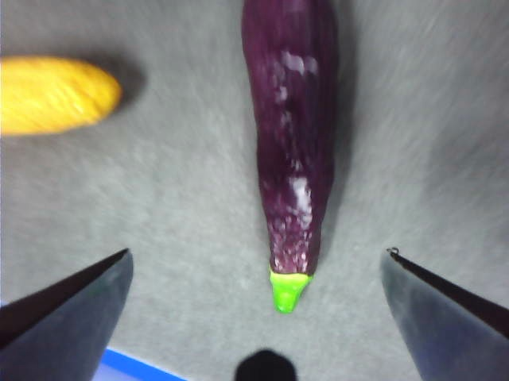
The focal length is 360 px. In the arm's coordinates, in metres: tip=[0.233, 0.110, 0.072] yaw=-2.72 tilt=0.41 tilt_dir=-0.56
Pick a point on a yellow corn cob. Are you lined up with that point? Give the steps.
Yellow corn cob: at (52, 94)
Where the gripper would land: (278, 240)
Offset right in the picture ≈ -0.116 m
Offset up in the picture ≈ 0.071 m
Picture right, in the arm's axes = (cos(yaw), sin(yaw)) = (cos(-2.72), sin(-2.72)) = (-0.912, -0.409)
Picture up, in the arm's axes = (-sin(yaw), cos(yaw)) = (0.409, -0.912)
Move = offset right × picture right + offset up × picture up = -0.116 × (-0.912, -0.409) + 0.071 × (0.409, -0.912) = (0.135, -0.017) m
New position = tip + move = (0.233, 0.110) + (0.135, -0.017) = (0.368, 0.093) m
Length of the move = √(0.135² + (-0.017)²) = 0.136 m
Lined up (within 0.02 m)? 0.136 ≥ 0.02, so no
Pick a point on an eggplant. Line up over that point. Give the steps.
Eggplant: at (290, 48)
Where the gripper would land: (278, 240)
Offset right in the picture ≈ 0.006 m
Offset up in the picture ≈ 0.085 m
Picture right, in the arm's axes = (cos(yaw), sin(yaw)) = (cos(-2.72), sin(-2.72)) = (-0.912, -0.409)
Picture up, in the arm's axes = (-sin(yaw), cos(yaw)) = (0.409, -0.912)
Move = offset right × picture right + offset up × picture up = 0.006 × (-0.912, -0.409) + 0.085 × (0.409, -0.912) = (0.029, -0.080) m
New position = tip + move = (0.233, 0.110) + (0.029, -0.080) = (0.262, 0.030) m
Length of the move = √(0.029² + (-0.080)²) = 0.085 m
Lined up already (within 0.02 m)? 0.085 ≥ 0.02, so no
